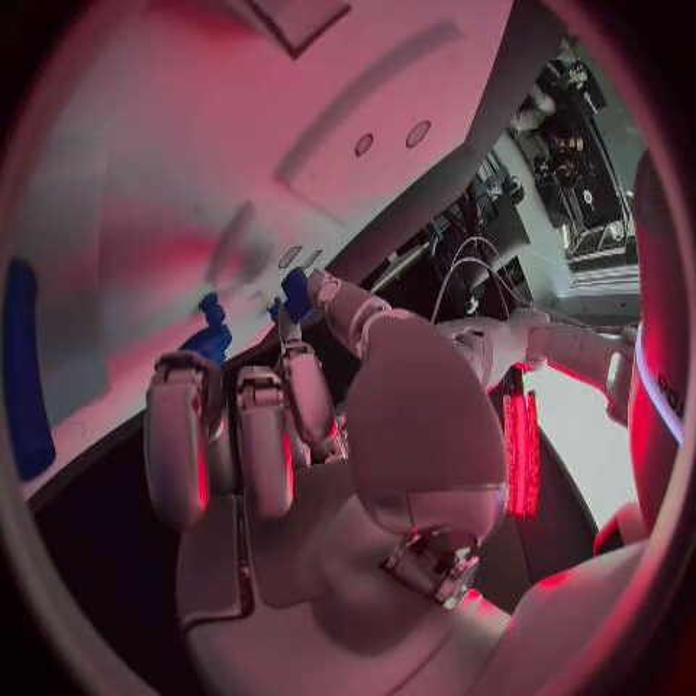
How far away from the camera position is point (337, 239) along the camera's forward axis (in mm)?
188

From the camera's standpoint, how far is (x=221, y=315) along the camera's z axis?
0.387 ft

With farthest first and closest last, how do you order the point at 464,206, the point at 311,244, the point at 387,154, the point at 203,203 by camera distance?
1. the point at 464,206
2. the point at 311,244
3. the point at 387,154
4. the point at 203,203

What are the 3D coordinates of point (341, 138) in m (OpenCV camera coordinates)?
(0.000, -0.081, 0.073)

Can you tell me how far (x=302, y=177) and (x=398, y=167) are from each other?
91 millimetres

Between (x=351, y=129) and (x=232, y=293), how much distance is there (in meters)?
0.119

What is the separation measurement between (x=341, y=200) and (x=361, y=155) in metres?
0.035

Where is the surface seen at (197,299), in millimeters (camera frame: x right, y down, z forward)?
(-92, -25, 103)

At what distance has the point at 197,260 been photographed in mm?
78

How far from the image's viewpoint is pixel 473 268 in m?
1.184

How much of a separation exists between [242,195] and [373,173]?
0.094 metres

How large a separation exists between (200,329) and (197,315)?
2.4 cm

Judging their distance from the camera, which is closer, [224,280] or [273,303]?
[224,280]

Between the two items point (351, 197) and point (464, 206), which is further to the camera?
point (464, 206)

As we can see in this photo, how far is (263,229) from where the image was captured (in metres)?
0.097

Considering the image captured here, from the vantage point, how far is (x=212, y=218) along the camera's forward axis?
6.6cm

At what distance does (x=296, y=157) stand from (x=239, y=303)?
0.117m

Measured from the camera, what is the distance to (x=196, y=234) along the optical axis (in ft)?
0.214

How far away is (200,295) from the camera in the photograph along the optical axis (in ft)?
0.338

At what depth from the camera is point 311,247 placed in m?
0.160

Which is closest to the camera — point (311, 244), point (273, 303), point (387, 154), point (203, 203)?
point (203, 203)

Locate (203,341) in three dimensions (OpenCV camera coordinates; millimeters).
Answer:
(-114, -5, 138)

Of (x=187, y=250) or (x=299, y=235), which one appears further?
(x=299, y=235)
